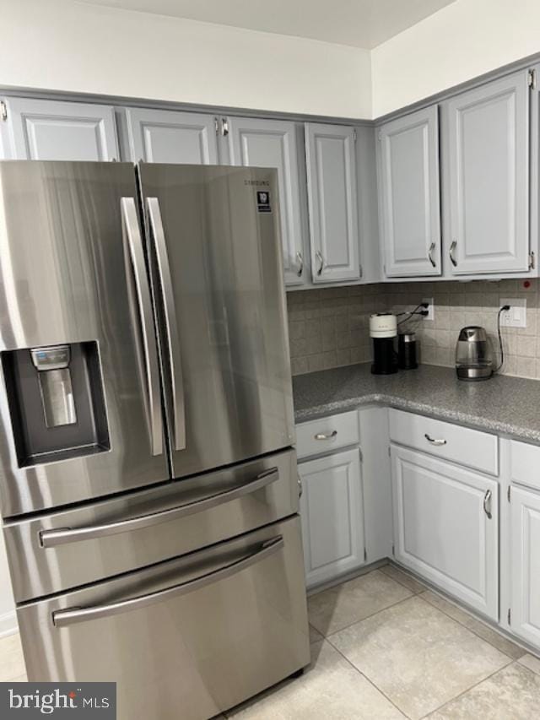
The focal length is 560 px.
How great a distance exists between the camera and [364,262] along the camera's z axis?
9.01 ft

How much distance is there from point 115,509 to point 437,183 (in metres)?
1.86

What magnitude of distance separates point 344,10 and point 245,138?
625mm

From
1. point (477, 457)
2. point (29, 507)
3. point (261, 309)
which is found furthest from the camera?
point (477, 457)

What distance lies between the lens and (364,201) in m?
2.71

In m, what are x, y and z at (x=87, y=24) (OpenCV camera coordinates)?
(-0.66, -1.21, 2.00)

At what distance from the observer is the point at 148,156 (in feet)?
7.04

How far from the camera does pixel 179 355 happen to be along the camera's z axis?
5.28 ft

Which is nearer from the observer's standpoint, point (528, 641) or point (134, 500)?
point (134, 500)

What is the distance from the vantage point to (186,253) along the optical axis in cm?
162

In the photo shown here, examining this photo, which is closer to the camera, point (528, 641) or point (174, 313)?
point (174, 313)

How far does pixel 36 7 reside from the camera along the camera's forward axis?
190 cm

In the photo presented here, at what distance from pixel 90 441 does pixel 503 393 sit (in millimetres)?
1649

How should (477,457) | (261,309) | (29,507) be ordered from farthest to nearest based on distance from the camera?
(477,457) > (261,309) > (29,507)

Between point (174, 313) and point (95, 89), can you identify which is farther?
point (95, 89)

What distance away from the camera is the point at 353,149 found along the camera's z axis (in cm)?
264

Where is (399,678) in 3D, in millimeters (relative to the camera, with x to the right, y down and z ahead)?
(470, 1153, 2014)

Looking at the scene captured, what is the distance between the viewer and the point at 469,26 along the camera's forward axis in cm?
217

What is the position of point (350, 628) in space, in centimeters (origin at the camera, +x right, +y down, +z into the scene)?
(33, 112, 231)

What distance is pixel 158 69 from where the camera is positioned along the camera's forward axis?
2.13 metres

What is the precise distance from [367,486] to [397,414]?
37 centimetres

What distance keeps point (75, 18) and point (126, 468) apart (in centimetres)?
160

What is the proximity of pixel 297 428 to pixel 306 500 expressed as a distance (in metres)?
0.33
